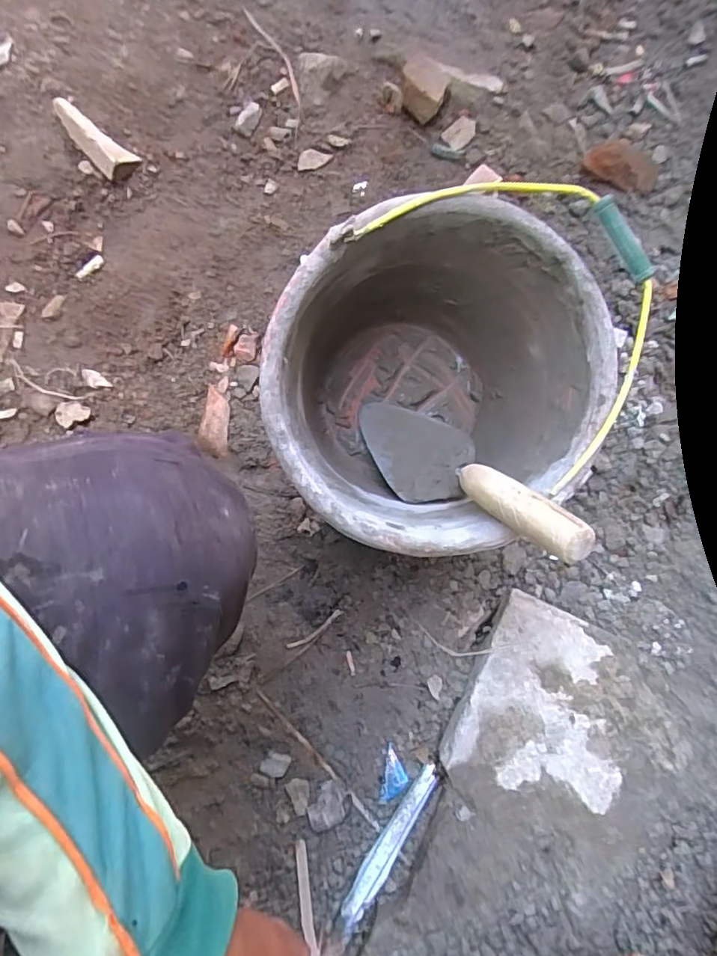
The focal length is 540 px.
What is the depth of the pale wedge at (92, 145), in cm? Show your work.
Edges: (52, 101), (137, 168)
Physical span ≈ 13.8 cm
Span in the image = sqrt((137 - 52)^2 + (168 - 101)^2) = 108 px
Depth = focal length * physical span / span in the image = 540 * 13.8 / 108 = 69.0 cm
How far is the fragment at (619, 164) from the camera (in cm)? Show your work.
Edges: (586, 151), (657, 179)
Physical span ≈ 9.4 cm
Span in the image = sqrt((657 - 586)^2 + (179 - 151)^2) = 76 px
Depth = focal length * physical span / span in the image = 540 * 9.4 / 76 = 66.8 cm
